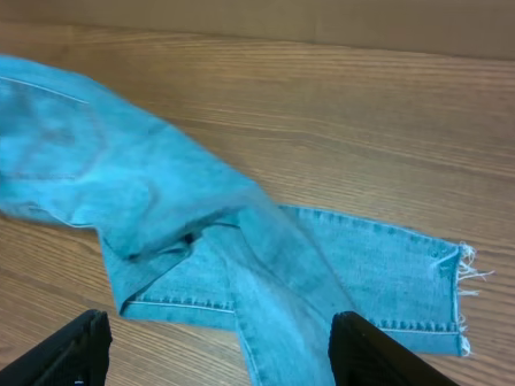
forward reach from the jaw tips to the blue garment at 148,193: 347 millimetres
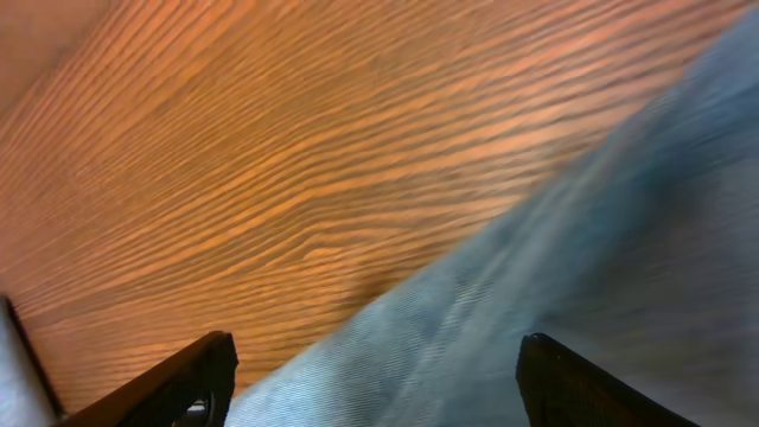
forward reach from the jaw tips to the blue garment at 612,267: 18 millimetres
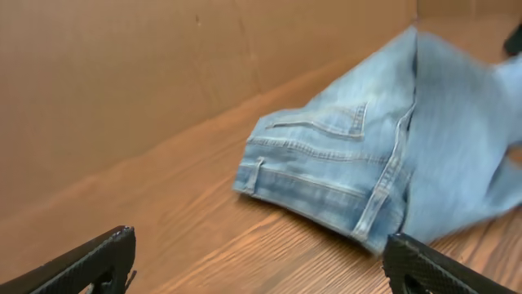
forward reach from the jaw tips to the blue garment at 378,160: 179 millimetres
